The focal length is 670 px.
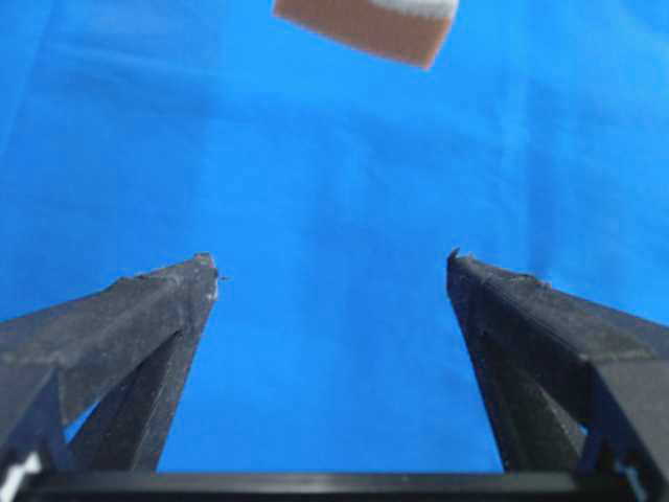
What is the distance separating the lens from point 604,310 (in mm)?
117

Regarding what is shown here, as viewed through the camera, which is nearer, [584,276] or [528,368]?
[528,368]

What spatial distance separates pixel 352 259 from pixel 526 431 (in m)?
0.22

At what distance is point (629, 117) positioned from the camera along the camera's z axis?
385 millimetres

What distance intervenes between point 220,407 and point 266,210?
102mm

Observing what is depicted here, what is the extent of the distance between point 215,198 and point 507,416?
244mm

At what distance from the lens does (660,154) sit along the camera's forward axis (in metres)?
0.38

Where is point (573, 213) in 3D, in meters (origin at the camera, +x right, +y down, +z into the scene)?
(0.136, -0.018, 0.360)

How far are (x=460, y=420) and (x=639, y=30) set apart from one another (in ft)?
0.88

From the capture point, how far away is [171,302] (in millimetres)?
135

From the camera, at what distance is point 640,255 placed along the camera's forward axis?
0.35 metres

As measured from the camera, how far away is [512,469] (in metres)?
0.12

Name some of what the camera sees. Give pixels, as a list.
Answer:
- sponge (366, 23)

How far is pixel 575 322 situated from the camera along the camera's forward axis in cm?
10.9

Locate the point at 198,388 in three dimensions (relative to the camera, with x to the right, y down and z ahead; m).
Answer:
(-0.059, 0.067, 0.313)

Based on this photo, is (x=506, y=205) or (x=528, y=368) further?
(x=506, y=205)

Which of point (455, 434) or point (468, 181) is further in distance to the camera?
point (468, 181)

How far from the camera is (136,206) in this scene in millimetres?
342
